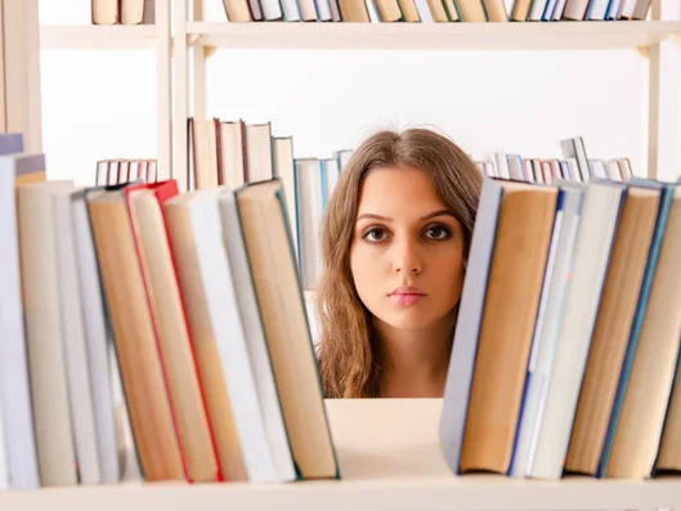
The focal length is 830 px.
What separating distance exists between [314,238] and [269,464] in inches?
59.5

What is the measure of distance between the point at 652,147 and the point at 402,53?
160 cm

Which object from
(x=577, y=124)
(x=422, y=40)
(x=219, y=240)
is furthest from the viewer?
(x=577, y=124)

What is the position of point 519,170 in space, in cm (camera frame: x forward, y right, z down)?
(224, 48, -23)

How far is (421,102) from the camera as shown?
340 centimetres

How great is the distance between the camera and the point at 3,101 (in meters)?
0.83

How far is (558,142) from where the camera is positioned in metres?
3.37

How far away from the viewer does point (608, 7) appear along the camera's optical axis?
5.98 feet

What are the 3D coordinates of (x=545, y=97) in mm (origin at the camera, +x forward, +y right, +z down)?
(3369, 829, -642)

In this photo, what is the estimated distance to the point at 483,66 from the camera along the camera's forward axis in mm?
3387

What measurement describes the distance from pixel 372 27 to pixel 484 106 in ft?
5.44

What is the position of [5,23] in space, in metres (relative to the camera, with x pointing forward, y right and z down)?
(0.82, -0.33, -0.23)

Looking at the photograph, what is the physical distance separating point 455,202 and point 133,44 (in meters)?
1.06

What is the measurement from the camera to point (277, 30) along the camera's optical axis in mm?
1828

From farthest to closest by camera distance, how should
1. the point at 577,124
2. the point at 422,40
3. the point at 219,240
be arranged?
the point at 577,124 > the point at 422,40 > the point at 219,240

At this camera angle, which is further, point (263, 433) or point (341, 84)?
point (341, 84)

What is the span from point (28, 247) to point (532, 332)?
0.35m

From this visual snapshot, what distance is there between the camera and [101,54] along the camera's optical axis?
344cm

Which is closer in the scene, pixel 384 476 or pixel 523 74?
pixel 384 476

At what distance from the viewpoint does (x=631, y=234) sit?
1.88ft

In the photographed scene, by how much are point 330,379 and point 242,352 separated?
100 centimetres

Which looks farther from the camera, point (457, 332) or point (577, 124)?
point (577, 124)

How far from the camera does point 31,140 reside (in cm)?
87
